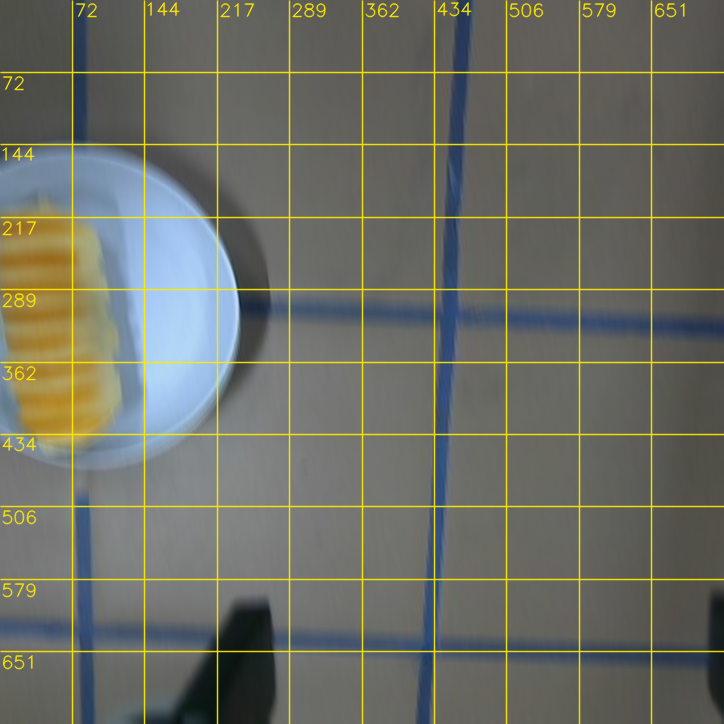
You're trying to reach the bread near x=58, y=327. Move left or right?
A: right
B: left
B
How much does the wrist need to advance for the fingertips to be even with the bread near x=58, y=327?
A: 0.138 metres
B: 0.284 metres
B
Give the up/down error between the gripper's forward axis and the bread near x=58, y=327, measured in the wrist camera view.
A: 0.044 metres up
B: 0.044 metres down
A
